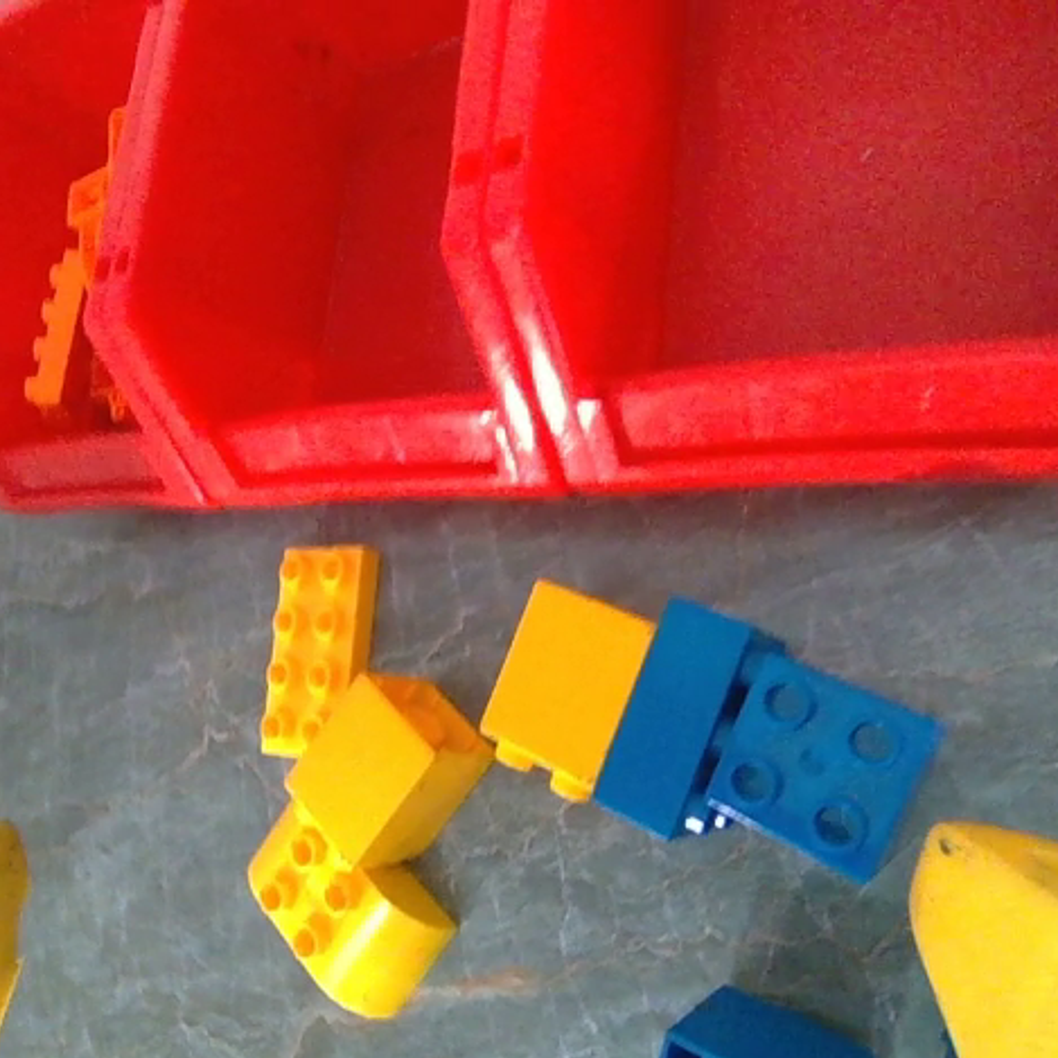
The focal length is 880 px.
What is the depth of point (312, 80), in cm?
29.7
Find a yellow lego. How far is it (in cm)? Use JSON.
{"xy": [578, 653], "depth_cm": 19.8}
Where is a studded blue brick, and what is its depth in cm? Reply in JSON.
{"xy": [824, 765], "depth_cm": 16.0}
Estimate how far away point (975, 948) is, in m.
0.08
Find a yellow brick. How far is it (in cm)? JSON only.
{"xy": [366, 930], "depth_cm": 22.7}
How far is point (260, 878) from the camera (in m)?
0.25
